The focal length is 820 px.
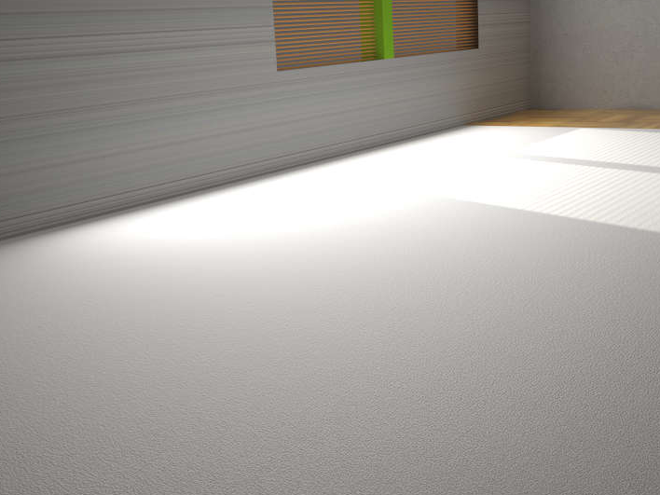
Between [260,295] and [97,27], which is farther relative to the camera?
[97,27]

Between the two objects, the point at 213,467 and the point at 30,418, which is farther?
the point at 30,418

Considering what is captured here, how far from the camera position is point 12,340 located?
2.57 metres

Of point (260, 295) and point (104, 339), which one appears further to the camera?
point (260, 295)

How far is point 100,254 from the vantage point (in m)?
3.58

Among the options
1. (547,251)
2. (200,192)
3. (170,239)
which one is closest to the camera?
(547,251)

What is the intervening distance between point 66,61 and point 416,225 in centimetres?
197

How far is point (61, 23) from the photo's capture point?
13.4ft

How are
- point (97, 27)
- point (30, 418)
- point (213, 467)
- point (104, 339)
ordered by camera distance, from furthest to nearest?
point (97, 27), point (104, 339), point (30, 418), point (213, 467)

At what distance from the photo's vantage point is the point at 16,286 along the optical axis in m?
3.16

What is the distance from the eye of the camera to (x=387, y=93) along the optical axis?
646 centimetres

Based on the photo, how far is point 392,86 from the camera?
21.4 feet

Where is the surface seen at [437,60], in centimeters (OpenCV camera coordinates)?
(91, -159, 700)

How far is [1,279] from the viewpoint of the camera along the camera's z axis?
328 cm

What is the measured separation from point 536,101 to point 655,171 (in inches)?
153

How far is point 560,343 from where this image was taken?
2.34m

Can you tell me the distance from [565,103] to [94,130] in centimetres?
542

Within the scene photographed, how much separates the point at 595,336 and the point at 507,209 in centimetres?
170

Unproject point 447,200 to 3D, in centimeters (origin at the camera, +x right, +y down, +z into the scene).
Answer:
(61, -24, 430)

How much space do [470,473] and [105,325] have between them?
141 centimetres

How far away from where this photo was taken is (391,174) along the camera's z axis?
5.16 metres

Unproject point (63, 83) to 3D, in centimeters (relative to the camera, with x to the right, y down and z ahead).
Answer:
(-137, -84, 414)

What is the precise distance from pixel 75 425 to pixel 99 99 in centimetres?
272
